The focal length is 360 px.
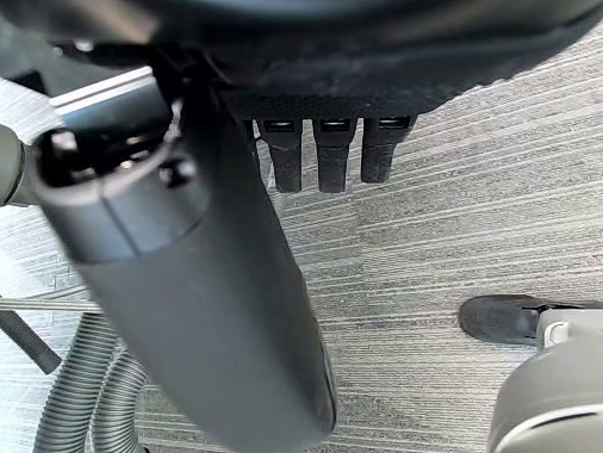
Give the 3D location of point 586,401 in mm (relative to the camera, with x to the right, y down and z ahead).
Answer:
(106, 65, 132)

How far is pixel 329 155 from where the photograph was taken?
145 millimetres

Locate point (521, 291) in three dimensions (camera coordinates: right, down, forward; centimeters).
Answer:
(32.6, 9.7, 53.0)

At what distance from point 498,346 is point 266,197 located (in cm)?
58.6

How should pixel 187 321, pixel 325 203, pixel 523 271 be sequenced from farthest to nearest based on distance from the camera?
pixel 325 203
pixel 523 271
pixel 187 321

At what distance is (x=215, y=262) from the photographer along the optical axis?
6.0 centimetres

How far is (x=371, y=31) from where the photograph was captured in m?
0.05

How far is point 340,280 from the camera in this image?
67.3 centimetres

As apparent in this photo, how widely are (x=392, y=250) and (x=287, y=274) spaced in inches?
22.69

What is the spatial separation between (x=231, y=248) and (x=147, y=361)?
1.09 inches

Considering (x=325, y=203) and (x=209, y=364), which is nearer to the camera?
(x=209, y=364)

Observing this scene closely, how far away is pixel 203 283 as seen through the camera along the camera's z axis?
6.0cm

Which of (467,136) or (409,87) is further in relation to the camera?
(467,136)

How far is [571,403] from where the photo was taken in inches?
5.26

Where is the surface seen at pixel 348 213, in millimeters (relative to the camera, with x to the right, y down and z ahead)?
(89, -23, 677)

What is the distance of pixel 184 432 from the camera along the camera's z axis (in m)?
0.82

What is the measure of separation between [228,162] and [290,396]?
5.2 centimetres

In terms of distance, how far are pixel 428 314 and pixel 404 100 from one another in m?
0.57

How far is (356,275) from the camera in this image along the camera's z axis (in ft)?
2.16

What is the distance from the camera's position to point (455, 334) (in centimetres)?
56.9

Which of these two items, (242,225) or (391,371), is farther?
(391,371)

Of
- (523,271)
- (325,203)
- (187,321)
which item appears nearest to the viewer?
(187,321)

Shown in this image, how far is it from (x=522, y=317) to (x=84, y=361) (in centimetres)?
52.5
